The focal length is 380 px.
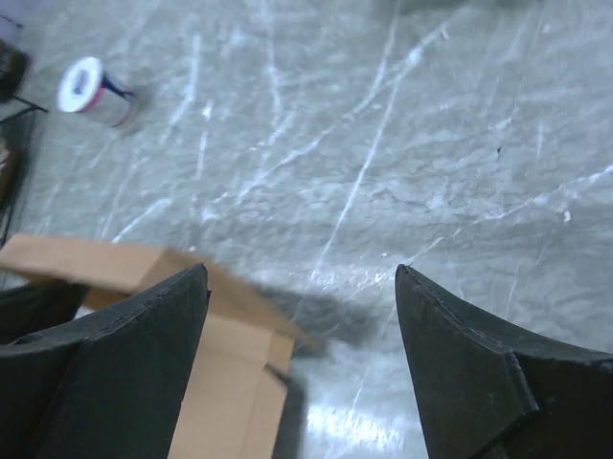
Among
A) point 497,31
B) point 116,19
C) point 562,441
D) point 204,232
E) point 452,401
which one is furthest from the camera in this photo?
point 116,19

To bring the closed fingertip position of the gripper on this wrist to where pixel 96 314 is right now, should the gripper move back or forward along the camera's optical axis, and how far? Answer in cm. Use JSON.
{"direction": "back", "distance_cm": 5.4}

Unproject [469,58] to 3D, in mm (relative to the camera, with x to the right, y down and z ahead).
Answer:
(131, -142, 313)

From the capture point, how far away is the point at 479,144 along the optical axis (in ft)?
0.959

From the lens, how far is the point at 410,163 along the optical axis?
31.2cm

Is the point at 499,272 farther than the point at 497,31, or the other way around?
the point at 497,31

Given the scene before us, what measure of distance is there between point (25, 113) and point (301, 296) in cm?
59.0

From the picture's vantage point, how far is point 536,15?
29.7 cm

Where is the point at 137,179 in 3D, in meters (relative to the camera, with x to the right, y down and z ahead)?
(-0.213, -0.059, 0.455)

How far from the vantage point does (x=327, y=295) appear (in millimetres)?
315

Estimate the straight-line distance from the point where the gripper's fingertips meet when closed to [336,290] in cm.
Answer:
16.9

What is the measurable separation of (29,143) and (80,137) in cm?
12.8

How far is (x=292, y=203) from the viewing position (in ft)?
1.155

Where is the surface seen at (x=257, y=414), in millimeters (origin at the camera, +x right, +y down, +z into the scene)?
(-45, 150, 300)

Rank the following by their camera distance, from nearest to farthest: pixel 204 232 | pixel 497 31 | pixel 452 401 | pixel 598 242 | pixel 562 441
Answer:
pixel 562 441 < pixel 452 401 < pixel 598 242 < pixel 497 31 < pixel 204 232

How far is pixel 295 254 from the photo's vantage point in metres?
0.337

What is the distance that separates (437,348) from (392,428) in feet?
0.678

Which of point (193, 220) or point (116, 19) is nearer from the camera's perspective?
point (193, 220)

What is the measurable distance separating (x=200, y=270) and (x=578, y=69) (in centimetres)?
30.4

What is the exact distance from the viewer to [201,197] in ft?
1.320

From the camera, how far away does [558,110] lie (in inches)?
10.78

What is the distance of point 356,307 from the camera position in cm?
30.2

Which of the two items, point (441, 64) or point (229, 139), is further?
point (229, 139)

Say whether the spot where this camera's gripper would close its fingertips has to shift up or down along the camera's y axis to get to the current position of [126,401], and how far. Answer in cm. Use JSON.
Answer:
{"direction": "down", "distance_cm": 2.1}

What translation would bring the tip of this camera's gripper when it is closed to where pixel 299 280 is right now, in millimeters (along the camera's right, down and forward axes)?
(-7, 28, 180)

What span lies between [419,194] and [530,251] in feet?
0.293

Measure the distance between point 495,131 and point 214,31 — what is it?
357mm
